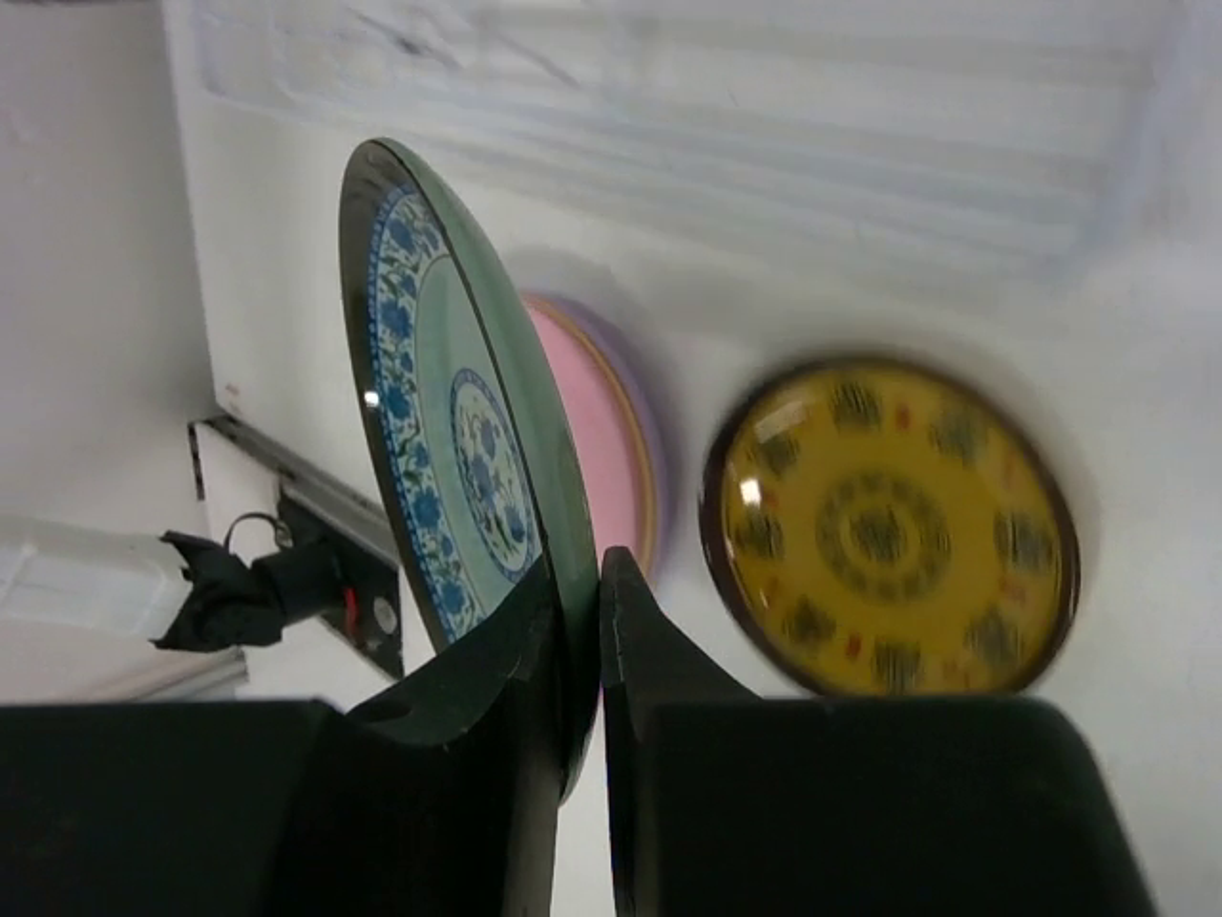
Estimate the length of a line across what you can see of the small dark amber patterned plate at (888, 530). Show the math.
Physical size ≈ 14.6 cm
Edges: (701, 527), (1070, 521)
Apparent size = √((1070 − 701)² + (527 − 521)²) = 369 px
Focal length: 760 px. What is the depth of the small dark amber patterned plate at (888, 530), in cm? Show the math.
Distance = focal length × physical size / apparent size = 760 × 14.6 / 369 = 30.1 cm
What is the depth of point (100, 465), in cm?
77.1
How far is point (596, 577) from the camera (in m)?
0.120
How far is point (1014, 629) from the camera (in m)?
0.265
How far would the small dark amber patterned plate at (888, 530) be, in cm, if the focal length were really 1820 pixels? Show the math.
Distance = focal length × physical size / apparent size = 1820 × 14.6 / 369 = 72.0 cm
